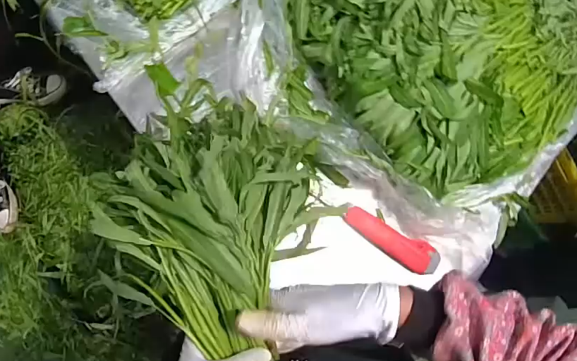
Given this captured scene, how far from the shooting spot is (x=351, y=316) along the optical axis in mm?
321

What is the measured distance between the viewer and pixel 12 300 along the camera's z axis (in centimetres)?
103.4

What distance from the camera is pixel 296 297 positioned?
0.34m

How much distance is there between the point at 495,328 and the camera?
1.053ft

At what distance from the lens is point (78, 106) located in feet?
3.34

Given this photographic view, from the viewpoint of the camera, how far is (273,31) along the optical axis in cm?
52.6

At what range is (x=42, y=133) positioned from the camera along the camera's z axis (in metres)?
0.98

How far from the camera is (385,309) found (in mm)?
325

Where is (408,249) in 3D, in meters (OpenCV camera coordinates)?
(0.147, 0.085, 0.514)

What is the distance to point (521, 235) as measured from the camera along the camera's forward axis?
113.3cm
